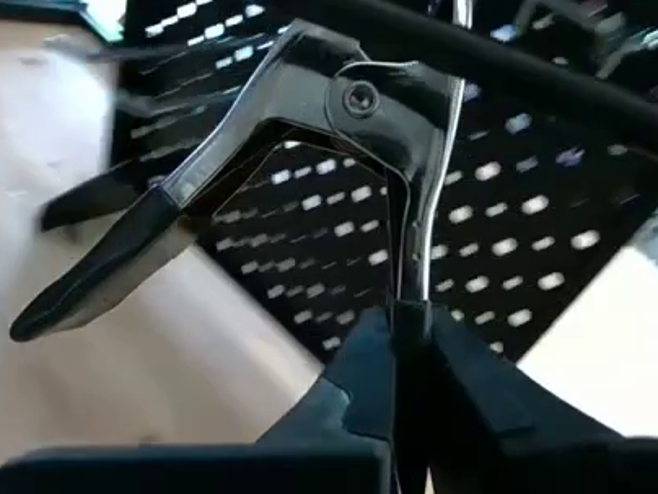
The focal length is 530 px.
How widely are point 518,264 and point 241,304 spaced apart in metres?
0.214

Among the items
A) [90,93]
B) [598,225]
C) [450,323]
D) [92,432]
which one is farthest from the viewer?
[90,93]

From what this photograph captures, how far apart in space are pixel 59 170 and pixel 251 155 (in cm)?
36.8

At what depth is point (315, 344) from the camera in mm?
339

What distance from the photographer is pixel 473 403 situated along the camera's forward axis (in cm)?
6.6

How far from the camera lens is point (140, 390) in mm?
303

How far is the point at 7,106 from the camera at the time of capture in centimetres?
45.2

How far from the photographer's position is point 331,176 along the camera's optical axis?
0.949 feet

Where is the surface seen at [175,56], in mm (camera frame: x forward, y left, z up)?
(334, 96, 119)

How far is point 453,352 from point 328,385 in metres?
0.022

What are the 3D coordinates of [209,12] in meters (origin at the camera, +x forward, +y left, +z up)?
(0.304, 0.068, 0.134)

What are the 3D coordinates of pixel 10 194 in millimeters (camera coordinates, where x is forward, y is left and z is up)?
(378, 221, 36)

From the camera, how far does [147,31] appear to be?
0.336 m

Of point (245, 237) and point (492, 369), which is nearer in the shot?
point (492, 369)

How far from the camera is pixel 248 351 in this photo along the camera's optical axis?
354 millimetres

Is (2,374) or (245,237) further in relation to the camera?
(245,237)

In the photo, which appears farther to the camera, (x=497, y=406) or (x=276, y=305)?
(x=276, y=305)

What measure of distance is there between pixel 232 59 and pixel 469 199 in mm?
163

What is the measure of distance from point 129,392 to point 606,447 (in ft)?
0.988

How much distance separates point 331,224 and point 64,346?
0.166 meters

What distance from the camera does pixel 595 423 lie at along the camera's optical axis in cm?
6.1

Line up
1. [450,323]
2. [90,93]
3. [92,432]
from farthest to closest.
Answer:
[90,93] → [92,432] → [450,323]

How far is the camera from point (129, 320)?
336mm
